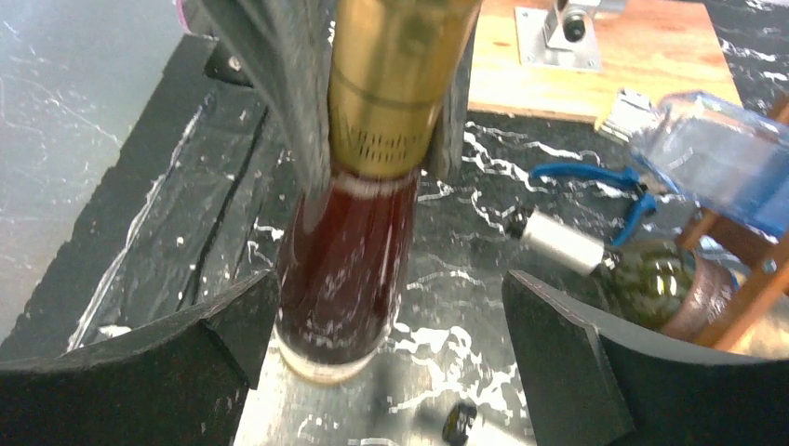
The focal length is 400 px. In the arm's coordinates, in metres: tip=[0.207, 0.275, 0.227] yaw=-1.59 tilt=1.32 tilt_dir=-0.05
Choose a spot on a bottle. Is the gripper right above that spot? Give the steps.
Bottle: at (401, 39)
Where the gripper would land: (365, 358)
Offset right in the image: about -0.005 m (measured parallel to the ground, though from here the point appears right of the landing spot)
Offset up in the image: about 0.022 m
Image right, in the arm's axes = (cos(yaw), sin(yaw)) = (cos(-1.59), sin(-1.59)) = (-0.019, -1.000)
Image up, in the arm's axes = (-sin(yaw), cos(yaw)) = (1.000, -0.019)
Move = offset right * image right + offset up * image up = -0.005 * (-0.019, -1.000) + 0.022 * (1.000, -0.019) = (0.022, 0.005) m
Goal = tip + move = (0.207, 0.275) + (0.022, 0.005) = (0.229, 0.280) m
Distance to move = sqrt(0.022^2 + 0.005^2) = 0.023 m
Lined up (within 0.02 m)? 0.023 >= 0.02, so no
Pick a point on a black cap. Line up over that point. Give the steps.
Black cap: at (461, 417)
Where the gripper would land: (365, 358)
Offset right in the image: about 0.056 m
Offset up in the image: about -0.047 m
Image right, in the arm's axes = (cos(yaw), sin(yaw)) = (cos(-1.59), sin(-1.59)) = (-0.019, -1.000)
Image up, in the arm's axes = (-sin(yaw), cos(yaw)) = (1.000, -0.019)
Move = offset right * image right + offset up * image up = 0.056 * (-0.019, -1.000) + (-0.047) * (1.000, -0.019) = (-0.048, -0.055) m
Goal = tip + move = (0.207, 0.275) + (-0.048, -0.055) = (0.159, 0.220) m
Distance to move = sqrt((-0.048)^2 + (-0.055)^2) = 0.073 m
Already lined up (within 0.02 m)? 0.073 >= 0.02, so no
